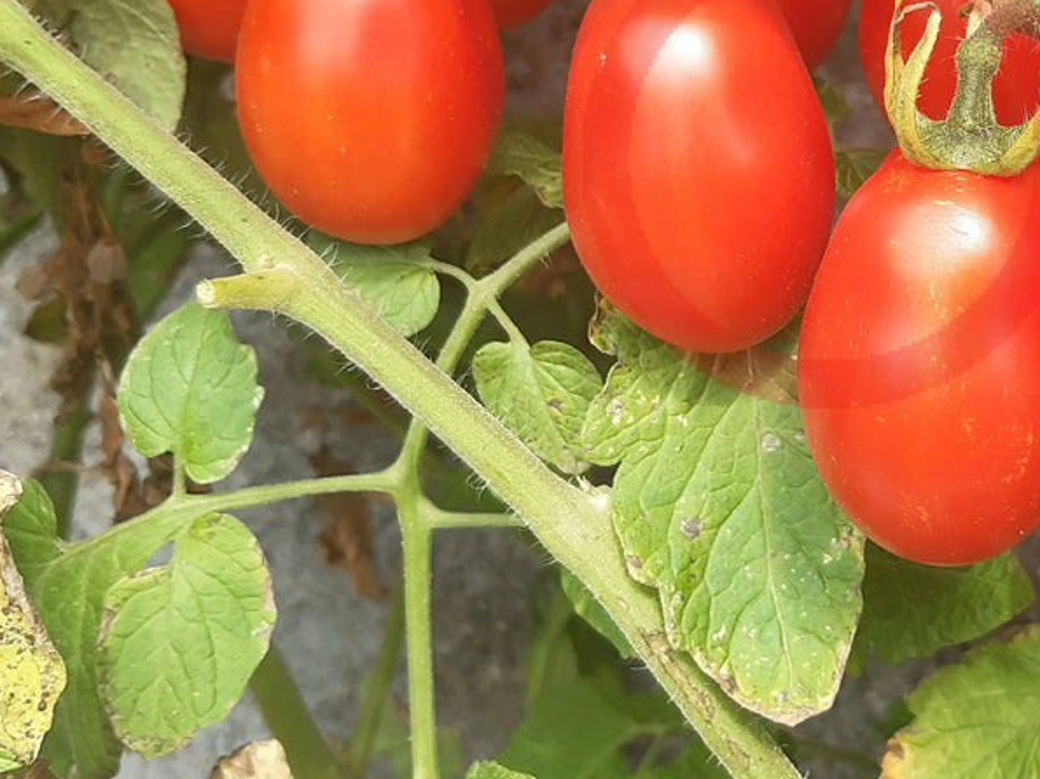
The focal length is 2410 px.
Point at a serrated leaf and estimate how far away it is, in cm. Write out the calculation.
Location: (733, 523)
Edge pixels: (623, 325), (810, 715)
Size in the image = √((810 − 623)² + (715 − 325)²) = 433 px
Real size ≈ 6.4 cm
Distance = focal length × real size / size in the image = 2410 × 6.4 / 433 = 35.6 cm
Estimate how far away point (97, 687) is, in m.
0.37
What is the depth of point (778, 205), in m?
0.35
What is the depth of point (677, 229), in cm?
34.8
